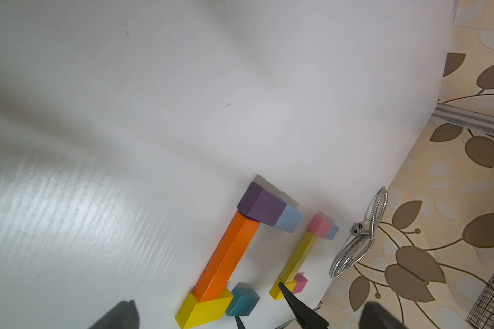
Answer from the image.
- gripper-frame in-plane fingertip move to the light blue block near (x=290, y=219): 2.0 inches right and 3.1 inches down
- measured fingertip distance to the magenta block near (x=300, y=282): 15.1 inches
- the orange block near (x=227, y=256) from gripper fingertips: 5.2 inches
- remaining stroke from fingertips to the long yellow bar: 8.8 inches
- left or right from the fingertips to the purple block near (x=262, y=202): right
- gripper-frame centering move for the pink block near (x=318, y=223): 4.4 inches right and 5.4 inches down
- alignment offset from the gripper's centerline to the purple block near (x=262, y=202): 0.5 inches right and 1.1 inches down
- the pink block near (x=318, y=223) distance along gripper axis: 9.7 inches
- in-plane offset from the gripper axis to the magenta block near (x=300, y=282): 3.8 inches right and 10.7 inches down
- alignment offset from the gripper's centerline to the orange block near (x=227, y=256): 0.8 inches left and 2.9 inches down
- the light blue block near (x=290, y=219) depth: 11.2 inches
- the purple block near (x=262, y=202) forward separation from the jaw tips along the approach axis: 5.1 inches
